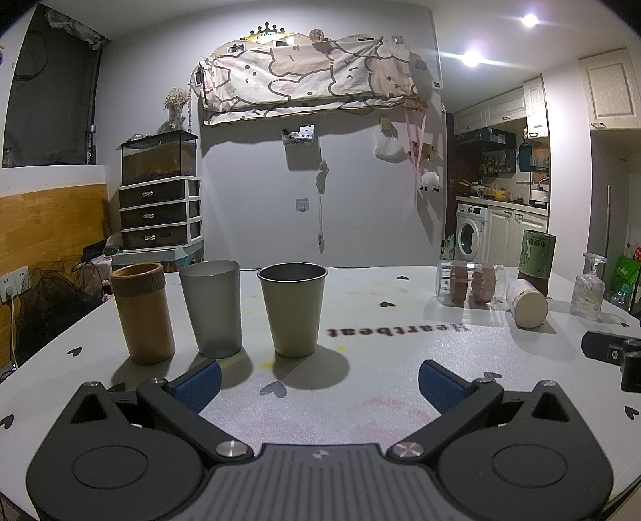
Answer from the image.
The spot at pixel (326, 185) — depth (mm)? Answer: Somewhere near 1259 millimetres.
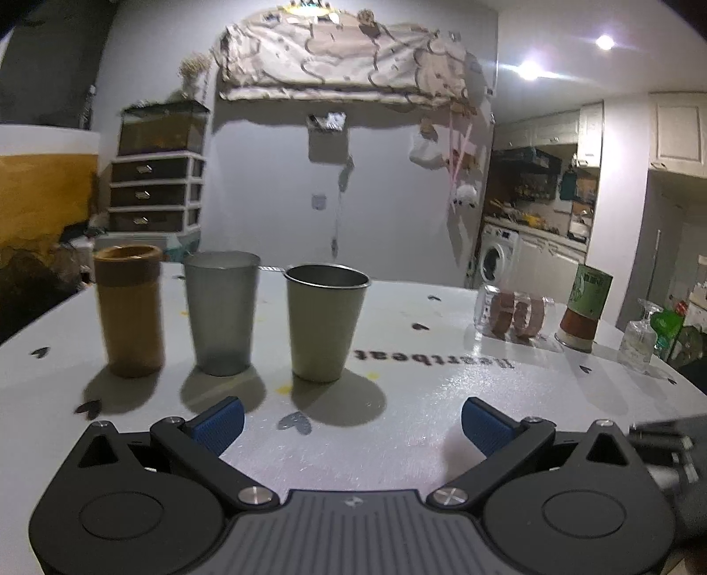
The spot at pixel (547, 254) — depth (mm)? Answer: Somewhere near 2189 millimetres.
